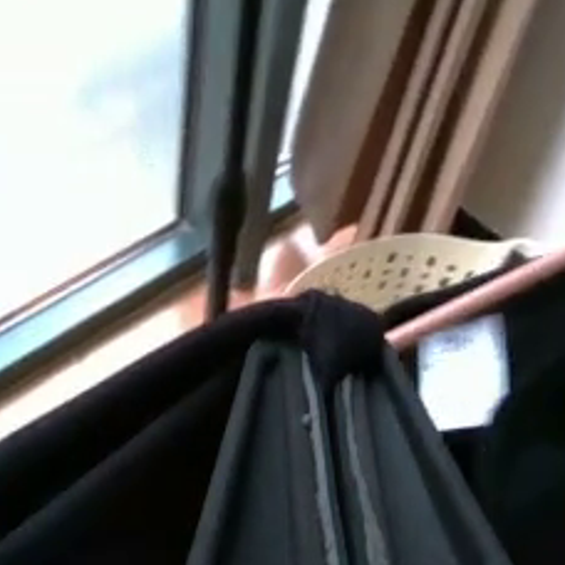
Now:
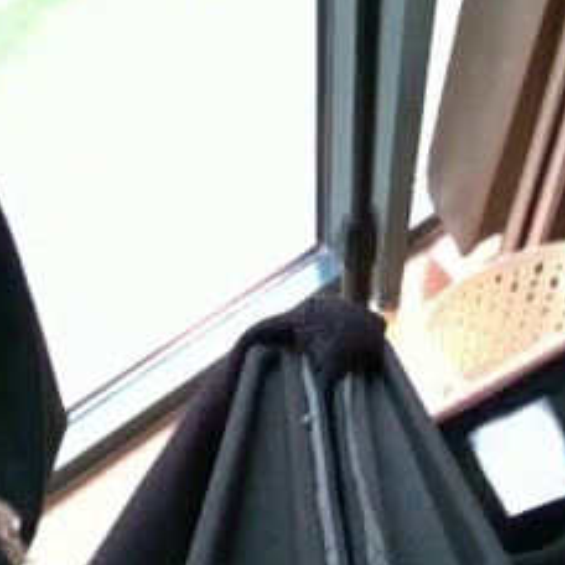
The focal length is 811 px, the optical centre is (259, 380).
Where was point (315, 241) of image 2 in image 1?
[175, 217]
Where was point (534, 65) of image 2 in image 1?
[397, 62]
